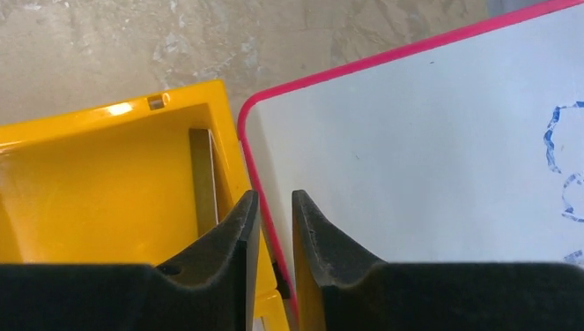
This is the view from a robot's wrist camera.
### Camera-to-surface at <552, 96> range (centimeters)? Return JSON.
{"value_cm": 17.8}

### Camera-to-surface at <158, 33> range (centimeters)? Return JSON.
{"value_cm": 25.0}

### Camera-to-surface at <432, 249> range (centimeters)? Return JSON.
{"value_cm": 22.1}

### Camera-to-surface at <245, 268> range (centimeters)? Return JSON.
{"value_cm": 8.3}

